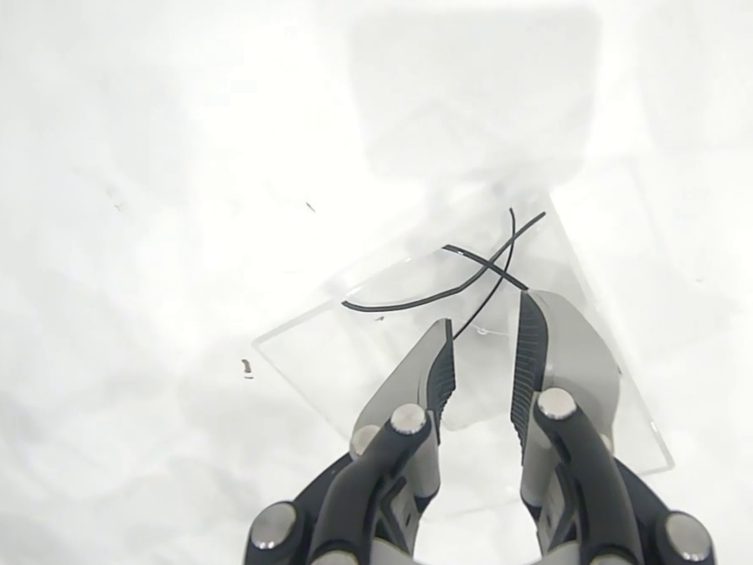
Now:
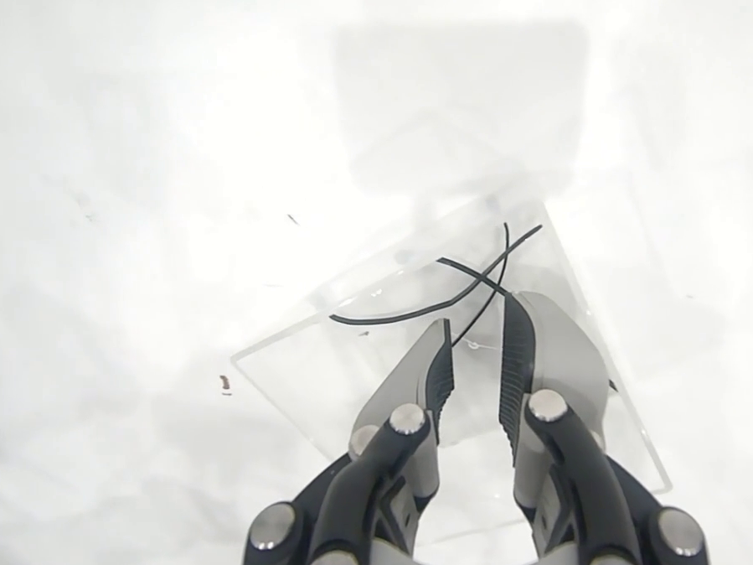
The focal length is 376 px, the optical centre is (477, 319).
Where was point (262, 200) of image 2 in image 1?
[278, 190]
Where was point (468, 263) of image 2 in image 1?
[475, 250]
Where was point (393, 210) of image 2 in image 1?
[404, 199]
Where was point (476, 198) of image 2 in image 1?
[484, 185]
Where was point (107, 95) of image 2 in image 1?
[130, 90]
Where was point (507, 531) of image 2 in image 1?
[516, 511]
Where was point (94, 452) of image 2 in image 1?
[123, 433]
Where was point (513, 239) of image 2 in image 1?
[519, 225]
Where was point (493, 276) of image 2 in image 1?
[500, 262]
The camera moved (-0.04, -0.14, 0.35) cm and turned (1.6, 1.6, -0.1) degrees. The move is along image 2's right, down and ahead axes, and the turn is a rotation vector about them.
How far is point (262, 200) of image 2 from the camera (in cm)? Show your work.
Match in image 1: (278, 190)
Lens distortion: small
Corrected for the turn = (278, 190) rotated by (-1.6, -1.6, 0.1) degrees = (266, 199)
Parallax in x = 266 - 262 = 4 px, too small to triangulate
Estimated depth ≈ 12.4 cm
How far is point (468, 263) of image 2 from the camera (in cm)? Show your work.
Match in image 1: (475, 250)
Lens distortion: small
Corrected for the turn = (475, 250) rotated by (-1.6, -1.6, 0.1) degrees = (465, 261)
Parallax in x = 465 - 468 = -3 px, too small to triangulate
Estimated depth ≈ 12.7 cm
